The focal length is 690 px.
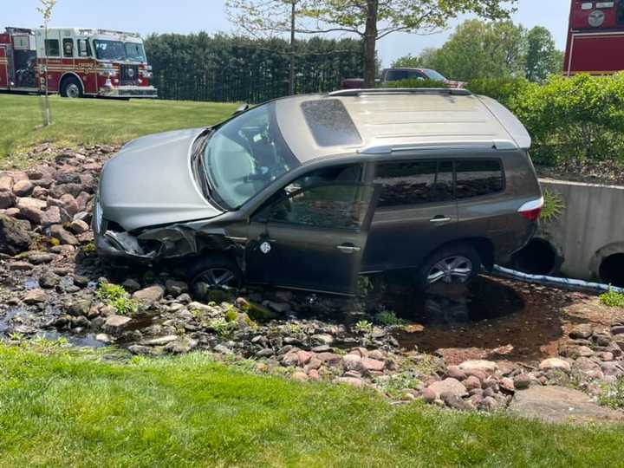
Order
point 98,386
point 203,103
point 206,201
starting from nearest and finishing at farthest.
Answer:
point 98,386 → point 206,201 → point 203,103

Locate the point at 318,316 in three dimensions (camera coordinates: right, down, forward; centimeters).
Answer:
(7, 86, 721)

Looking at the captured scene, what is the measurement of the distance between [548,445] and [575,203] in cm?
619

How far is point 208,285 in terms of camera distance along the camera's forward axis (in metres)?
6.96

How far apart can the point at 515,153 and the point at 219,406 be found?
4997 mm

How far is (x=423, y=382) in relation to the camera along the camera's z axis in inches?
217

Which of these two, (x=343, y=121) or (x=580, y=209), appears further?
(x=580, y=209)

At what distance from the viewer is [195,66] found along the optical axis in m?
33.7

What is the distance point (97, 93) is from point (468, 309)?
19923 mm

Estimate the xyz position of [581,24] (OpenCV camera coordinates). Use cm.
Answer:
(619, -480, 1584)

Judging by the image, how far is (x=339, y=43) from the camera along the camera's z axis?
1205 inches

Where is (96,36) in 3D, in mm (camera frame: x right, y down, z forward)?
(-7674, -7026, 24641)

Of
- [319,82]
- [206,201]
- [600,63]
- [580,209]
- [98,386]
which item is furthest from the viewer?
[319,82]

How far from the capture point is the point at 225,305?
22.3ft

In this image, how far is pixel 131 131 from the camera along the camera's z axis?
13766mm

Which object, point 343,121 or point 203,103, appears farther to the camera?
point 203,103

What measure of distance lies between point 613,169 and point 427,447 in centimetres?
754

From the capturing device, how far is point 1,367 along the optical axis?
453cm

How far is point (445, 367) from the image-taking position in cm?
612

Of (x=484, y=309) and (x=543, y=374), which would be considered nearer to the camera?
(x=543, y=374)

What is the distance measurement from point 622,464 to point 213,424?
2326 mm

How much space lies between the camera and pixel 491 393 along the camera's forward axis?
525 cm

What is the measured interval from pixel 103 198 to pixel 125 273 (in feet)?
2.62
